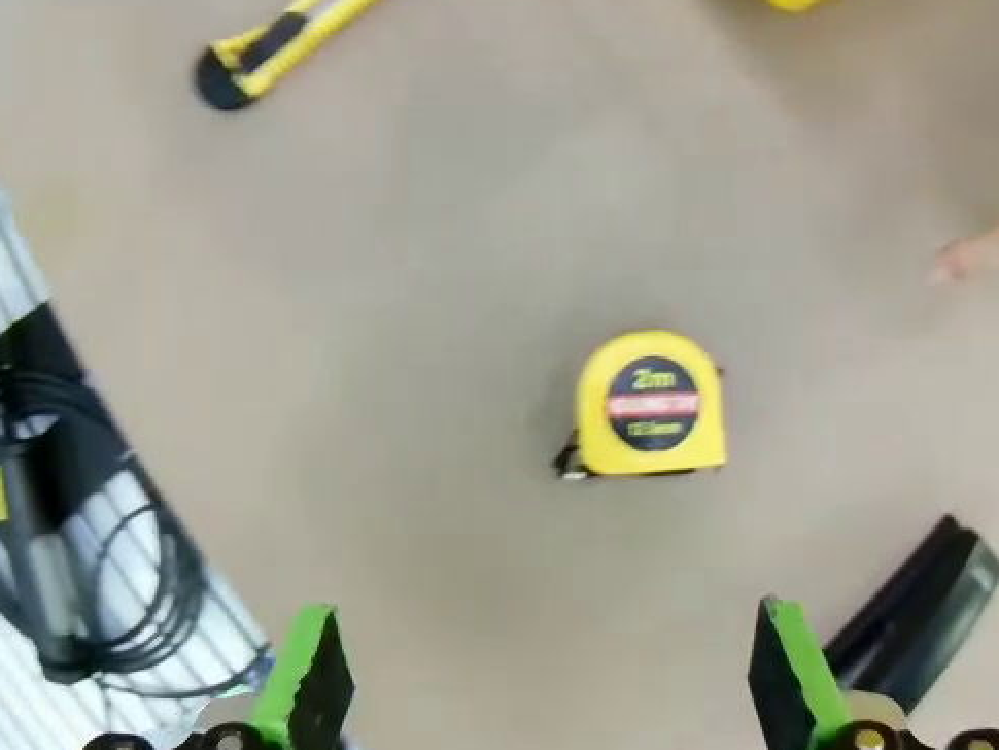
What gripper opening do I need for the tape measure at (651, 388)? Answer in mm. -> roughly 59 mm
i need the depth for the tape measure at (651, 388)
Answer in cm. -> roughly 30 cm
